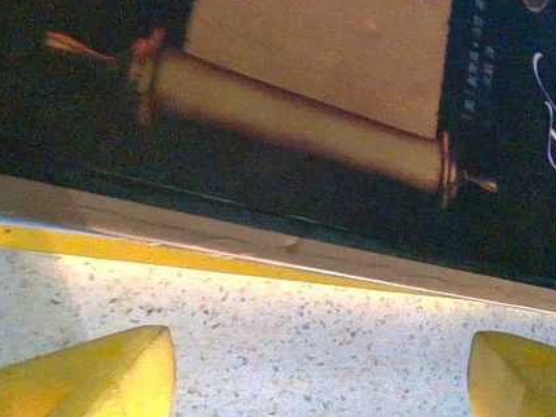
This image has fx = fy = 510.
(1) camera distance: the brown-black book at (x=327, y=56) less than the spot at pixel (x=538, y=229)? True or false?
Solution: True
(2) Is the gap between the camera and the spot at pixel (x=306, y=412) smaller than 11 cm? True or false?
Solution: False
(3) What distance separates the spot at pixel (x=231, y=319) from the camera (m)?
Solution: 0.250 m
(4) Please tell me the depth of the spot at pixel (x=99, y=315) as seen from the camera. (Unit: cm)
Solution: 22.6 cm
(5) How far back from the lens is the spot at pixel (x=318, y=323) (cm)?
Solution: 26.9 cm
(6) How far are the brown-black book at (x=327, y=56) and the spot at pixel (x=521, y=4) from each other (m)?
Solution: 0.060 m
